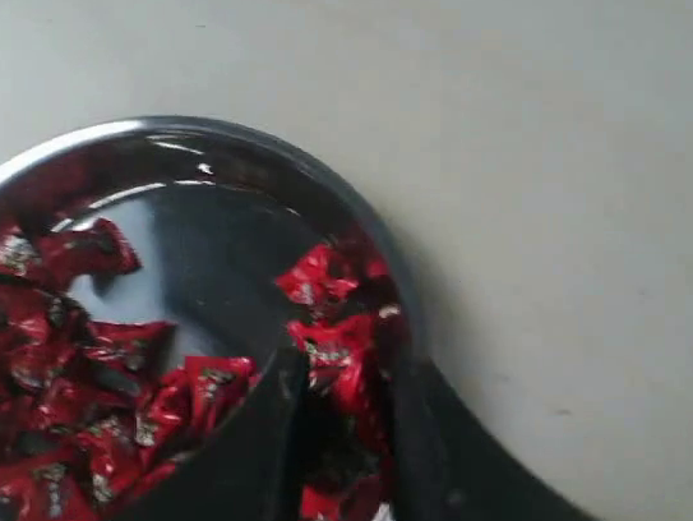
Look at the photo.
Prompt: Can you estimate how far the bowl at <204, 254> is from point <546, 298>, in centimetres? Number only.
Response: 16.9

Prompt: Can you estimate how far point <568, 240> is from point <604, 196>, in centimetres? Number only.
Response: 3.0

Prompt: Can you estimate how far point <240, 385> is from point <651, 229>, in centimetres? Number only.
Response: 21.5

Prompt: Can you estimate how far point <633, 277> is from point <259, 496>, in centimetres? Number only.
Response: 28.8

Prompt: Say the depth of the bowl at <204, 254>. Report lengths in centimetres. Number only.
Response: 30.8

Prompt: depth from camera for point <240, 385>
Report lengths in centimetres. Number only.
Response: 28.9

